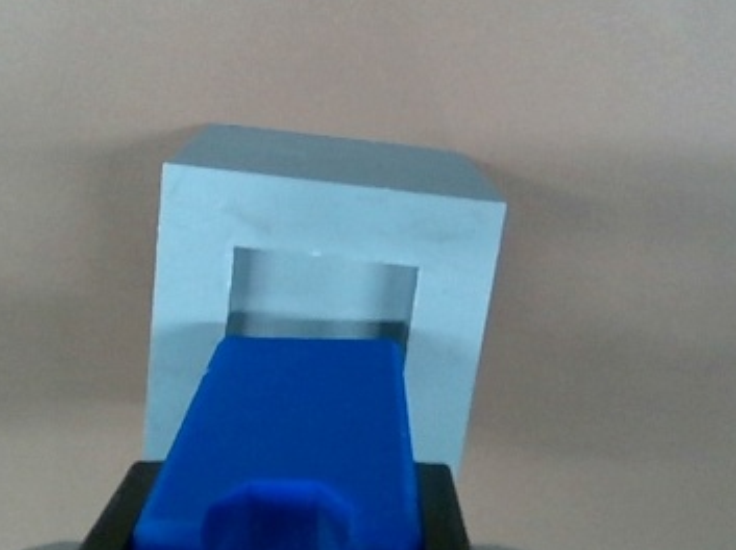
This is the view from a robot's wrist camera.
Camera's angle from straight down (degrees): 18°
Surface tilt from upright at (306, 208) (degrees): 87°
